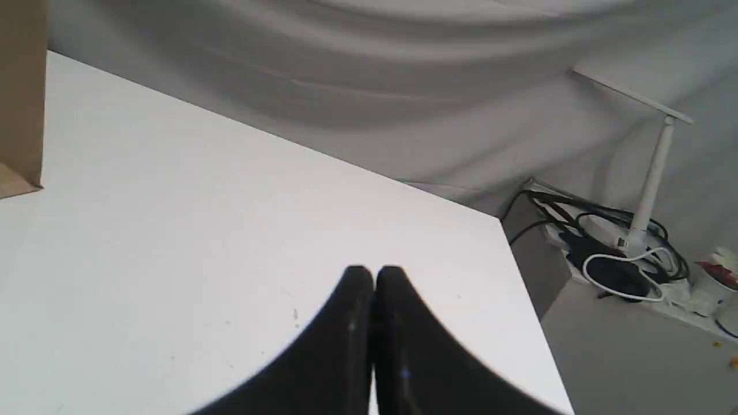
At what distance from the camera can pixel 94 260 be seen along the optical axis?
0.381m

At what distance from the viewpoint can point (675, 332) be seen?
892 mm

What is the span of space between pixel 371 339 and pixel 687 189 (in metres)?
1.043

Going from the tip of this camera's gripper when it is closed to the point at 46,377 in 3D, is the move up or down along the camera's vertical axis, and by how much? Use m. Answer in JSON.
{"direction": "down", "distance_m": 0.082}

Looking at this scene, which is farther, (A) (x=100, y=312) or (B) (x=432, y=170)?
(B) (x=432, y=170)

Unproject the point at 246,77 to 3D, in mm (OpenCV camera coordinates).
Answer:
(-175, -136, 722)

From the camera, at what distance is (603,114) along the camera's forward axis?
0.891 m

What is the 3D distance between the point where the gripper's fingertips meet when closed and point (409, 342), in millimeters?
40

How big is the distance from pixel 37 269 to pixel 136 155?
0.590 feet

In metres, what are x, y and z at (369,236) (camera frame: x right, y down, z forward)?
(-0.005, 0.063, 0.550)

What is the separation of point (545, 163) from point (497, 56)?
0.271m

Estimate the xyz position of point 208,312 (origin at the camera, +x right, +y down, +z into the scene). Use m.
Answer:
(-0.119, 0.098, 0.379)

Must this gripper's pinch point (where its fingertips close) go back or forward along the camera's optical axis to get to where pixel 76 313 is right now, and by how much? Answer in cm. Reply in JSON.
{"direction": "forward", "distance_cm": 21.6}

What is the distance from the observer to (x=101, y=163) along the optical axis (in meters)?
0.482

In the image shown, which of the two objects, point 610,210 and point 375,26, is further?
point 610,210

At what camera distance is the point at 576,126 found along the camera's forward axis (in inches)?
35.64

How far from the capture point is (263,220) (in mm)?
502

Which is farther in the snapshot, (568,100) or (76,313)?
(568,100)

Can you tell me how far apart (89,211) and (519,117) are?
0.668 meters

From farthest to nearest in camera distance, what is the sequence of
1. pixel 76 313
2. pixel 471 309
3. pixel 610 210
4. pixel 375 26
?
1. pixel 610 210
2. pixel 375 26
3. pixel 471 309
4. pixel 76 313

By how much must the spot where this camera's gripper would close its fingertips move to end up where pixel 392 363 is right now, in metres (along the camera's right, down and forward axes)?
(0.003, -0.002, -0.044)

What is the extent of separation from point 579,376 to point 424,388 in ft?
3.279

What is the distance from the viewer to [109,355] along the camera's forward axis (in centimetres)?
32.1

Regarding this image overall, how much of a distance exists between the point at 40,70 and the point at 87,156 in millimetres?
132

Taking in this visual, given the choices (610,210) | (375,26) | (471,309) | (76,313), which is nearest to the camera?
(76,313)

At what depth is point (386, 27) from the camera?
70.4 centimetres

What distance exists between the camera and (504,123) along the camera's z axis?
2.900 ft
